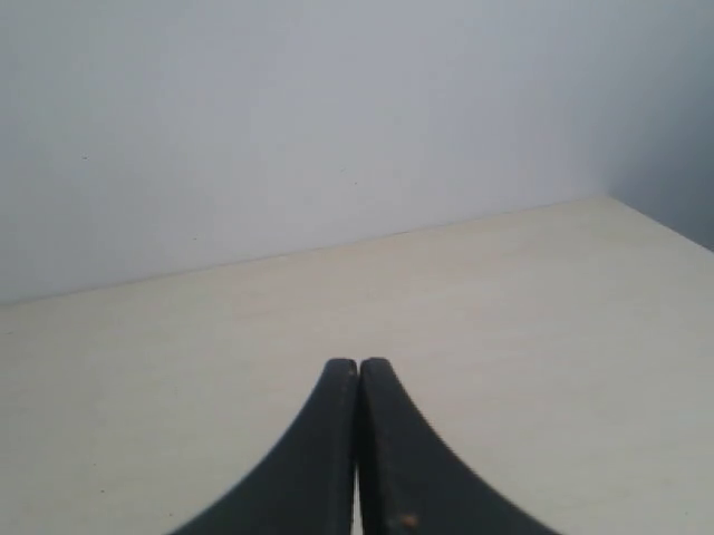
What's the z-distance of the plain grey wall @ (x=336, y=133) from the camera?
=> 64.1 cm
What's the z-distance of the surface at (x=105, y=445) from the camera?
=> 41.8 cm
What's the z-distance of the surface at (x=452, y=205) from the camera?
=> 70.3 cm
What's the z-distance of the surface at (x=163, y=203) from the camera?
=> 65.5 cm
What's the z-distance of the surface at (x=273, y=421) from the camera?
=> 42.0 cm
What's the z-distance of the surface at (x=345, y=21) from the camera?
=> 59.1 cm
